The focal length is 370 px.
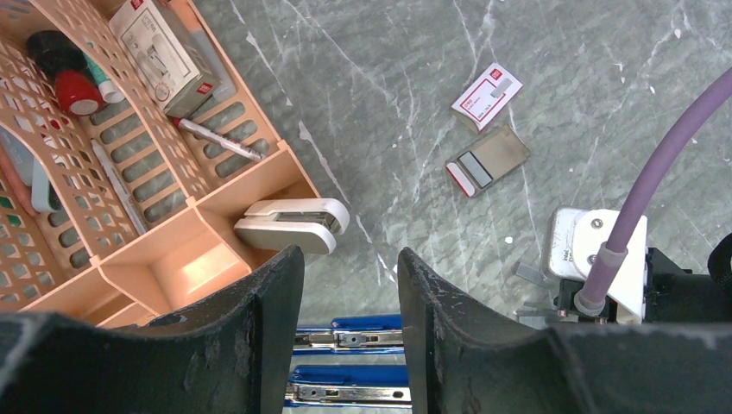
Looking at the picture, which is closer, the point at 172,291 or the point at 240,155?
the point at 172,291

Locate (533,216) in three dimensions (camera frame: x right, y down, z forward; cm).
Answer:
(16.5, 0.8, 36.5)

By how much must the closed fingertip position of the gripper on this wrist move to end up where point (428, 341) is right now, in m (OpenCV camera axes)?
(0.020, 0.012, -0.067)

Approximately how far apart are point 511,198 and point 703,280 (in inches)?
6.79

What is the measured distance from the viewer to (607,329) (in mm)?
33

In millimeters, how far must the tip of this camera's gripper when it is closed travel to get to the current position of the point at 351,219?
214

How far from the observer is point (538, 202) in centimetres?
36.7

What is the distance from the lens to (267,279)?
10.4 cm

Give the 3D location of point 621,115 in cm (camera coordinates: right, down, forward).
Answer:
(26.7, -9.8, 38.3)

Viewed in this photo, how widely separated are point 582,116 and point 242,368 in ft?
1.365

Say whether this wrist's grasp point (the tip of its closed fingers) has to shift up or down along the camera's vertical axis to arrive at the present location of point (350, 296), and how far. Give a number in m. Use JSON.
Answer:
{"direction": "down", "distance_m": 0.065}

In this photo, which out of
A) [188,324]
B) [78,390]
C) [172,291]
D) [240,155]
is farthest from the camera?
[240,155]

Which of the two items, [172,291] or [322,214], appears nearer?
[322,214]

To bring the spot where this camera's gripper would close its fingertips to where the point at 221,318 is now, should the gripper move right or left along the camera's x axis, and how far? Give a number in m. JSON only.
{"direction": "left", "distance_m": 0.023}

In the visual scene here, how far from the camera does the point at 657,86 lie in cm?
38.9

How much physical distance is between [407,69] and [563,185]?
0.649 ft

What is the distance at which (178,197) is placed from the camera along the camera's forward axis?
364 millimetres

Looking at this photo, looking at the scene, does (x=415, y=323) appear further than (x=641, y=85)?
No

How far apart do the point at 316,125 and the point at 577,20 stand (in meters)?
0.307

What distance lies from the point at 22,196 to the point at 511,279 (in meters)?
0.471

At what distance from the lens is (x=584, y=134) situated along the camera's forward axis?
380 millimetres

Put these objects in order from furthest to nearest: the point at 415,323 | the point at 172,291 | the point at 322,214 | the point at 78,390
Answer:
the point at 172,291
the point at 322,214
the point at 415,323
the point at 78,390

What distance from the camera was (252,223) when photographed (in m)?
0.314

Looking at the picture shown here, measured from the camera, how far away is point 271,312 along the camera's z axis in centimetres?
9.9

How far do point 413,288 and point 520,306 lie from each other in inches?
11.31

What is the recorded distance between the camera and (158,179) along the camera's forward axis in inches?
14.45

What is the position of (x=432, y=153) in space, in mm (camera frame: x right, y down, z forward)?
(68, -57, 375)
